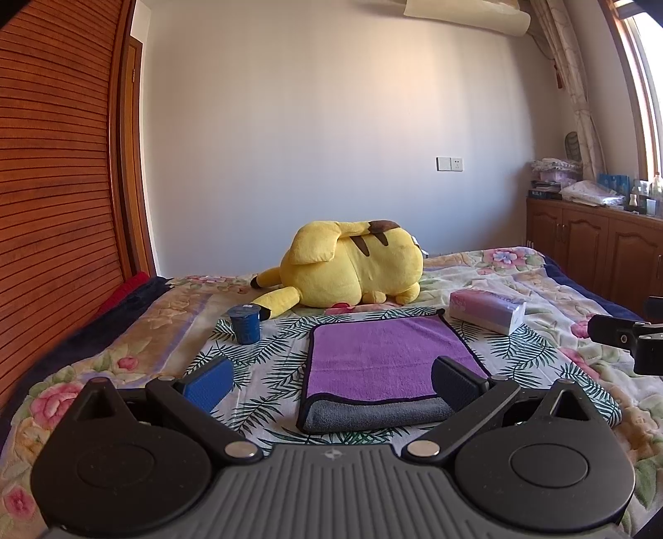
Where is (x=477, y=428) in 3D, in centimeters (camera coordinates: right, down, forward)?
(3.6, 3.5, 6.5)

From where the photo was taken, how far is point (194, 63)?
137.8 centimetres

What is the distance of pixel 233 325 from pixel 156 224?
1.541 metres

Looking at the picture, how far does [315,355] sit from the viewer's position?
0.519 meters

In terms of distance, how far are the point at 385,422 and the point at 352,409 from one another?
1.72 inches

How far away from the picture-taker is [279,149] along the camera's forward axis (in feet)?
5.243

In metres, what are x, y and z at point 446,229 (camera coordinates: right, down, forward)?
(0.677, -0.351, 1.758)

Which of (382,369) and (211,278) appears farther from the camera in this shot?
(211,278)

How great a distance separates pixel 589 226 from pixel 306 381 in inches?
61.74

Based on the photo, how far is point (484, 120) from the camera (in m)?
1.546

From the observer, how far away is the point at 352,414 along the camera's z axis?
35.2 cm

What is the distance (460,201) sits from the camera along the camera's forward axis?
1.705 m

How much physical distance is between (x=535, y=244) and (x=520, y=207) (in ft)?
0.859

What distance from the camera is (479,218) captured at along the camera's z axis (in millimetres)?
1736

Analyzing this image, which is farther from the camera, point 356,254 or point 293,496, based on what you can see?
point 356,254

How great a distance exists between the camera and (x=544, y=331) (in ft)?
1.815

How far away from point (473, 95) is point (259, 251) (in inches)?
65.10

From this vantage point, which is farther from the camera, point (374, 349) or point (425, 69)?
point (425, 69)

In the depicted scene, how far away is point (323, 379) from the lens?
44.6 centimetres

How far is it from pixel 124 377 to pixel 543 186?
2139mm

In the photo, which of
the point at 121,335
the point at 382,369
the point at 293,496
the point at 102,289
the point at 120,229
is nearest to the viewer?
the point at 293,496

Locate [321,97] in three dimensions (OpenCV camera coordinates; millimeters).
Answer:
(-74, -1071, 1510)

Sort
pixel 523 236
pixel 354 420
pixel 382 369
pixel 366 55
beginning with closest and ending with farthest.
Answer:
pixel 354 420 < pixel 382 369 < pixel 366 55 < pixel 523 236
